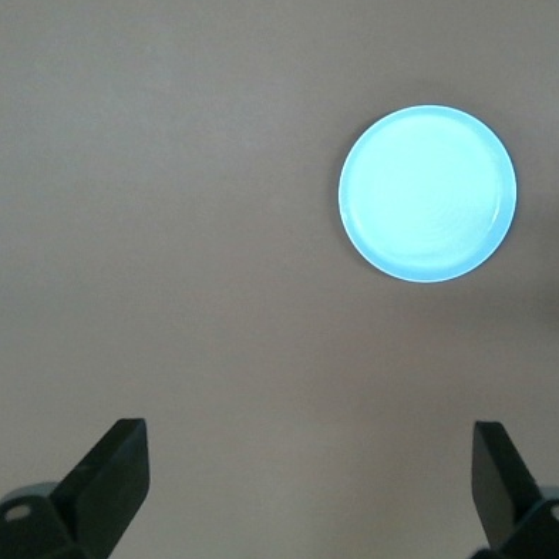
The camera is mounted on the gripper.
Give me the range from the camera to the light blue plate near (x=427, y=179).
Options: 923 mm | 1445 mm | 589 mm
589 mm

the light blue plate near (x=427, y=179), width
Options: 132 mm | 185 mm
185 mm

